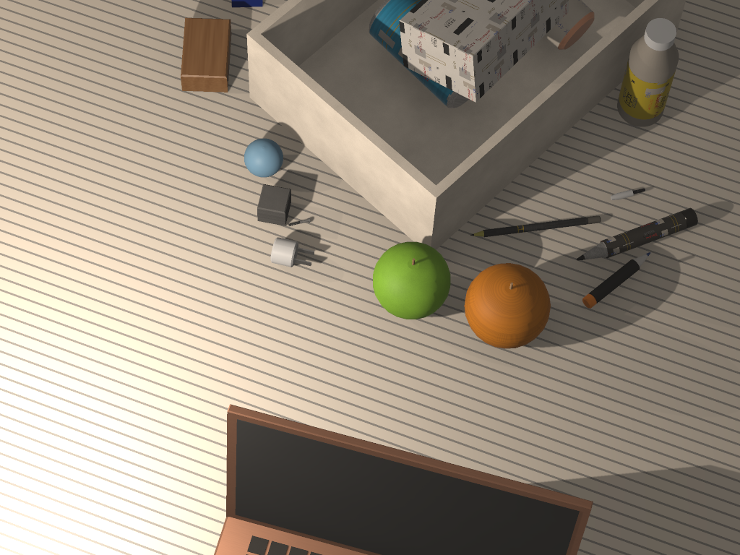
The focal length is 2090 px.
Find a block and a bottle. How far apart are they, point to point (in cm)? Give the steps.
Block: pixel (274, 204), depth ≈ 208.9 cm
Bottle: pixel (649, 74), depth ≈ 208.6 cm
Gap in the image plane ≈ 39.6 cm
Depth gap = 208.9 - 208.6 = 0.3 cm
Straight-line distance = sqrt(gap in the image plane^2 + depth gap^2) = sqrt(39.6^2 + 0.3^2) = 39.6 cm
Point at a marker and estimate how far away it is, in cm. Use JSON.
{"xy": [613, 281], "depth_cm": 207.9}
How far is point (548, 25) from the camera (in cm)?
212.4
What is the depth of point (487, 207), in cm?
212.7
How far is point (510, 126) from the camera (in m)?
2.031
